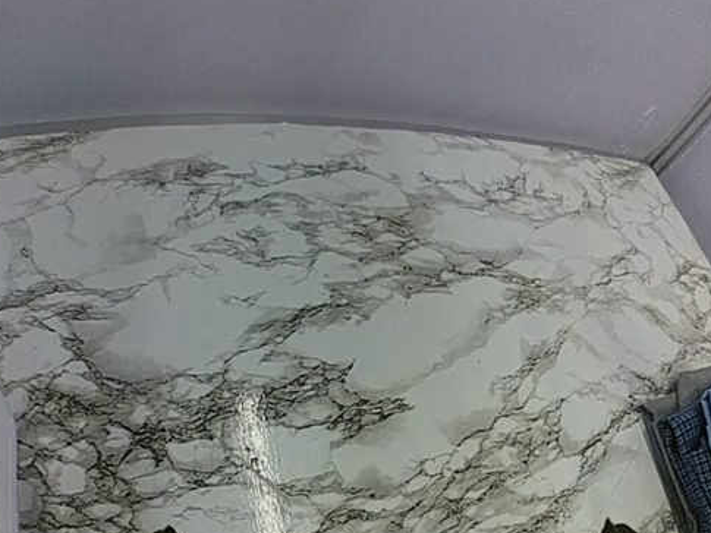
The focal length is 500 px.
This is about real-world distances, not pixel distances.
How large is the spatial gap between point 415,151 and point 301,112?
0.446 ft

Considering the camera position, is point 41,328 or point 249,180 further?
point 249,180

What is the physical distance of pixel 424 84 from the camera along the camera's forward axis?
1.797 feet

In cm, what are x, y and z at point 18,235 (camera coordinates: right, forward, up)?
(-29.0, 35.9, 3.3)

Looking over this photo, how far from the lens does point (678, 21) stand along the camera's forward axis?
1.649 ft

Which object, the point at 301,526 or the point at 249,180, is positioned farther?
the point at 249,180

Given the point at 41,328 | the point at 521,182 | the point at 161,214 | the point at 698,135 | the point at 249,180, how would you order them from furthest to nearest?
the point at 698,135, the point at 521,182, the point at 249,180, the point at 161,214, the point at 41,328

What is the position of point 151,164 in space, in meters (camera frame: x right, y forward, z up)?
(-0.193, 0.439, 0.099)

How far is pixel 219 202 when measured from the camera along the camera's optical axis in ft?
1.422

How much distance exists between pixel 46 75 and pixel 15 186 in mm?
119

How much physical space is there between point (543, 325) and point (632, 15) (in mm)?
406

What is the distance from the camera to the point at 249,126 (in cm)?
50.2

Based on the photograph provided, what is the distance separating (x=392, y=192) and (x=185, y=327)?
247 millimetres

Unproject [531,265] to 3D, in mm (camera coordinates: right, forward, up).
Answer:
(183, 493, 2)

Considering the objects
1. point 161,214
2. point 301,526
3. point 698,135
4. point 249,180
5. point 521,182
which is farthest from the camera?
point 698,135

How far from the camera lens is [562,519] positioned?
1.111ft

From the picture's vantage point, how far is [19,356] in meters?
0.305

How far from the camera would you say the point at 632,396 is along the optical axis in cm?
43.1

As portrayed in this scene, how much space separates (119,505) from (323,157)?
1.218 feet

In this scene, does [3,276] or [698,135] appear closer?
[3,276]

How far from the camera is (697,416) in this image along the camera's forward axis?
0.379 meters

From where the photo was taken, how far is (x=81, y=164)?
0.418 metres

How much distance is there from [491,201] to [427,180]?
0.077 meters
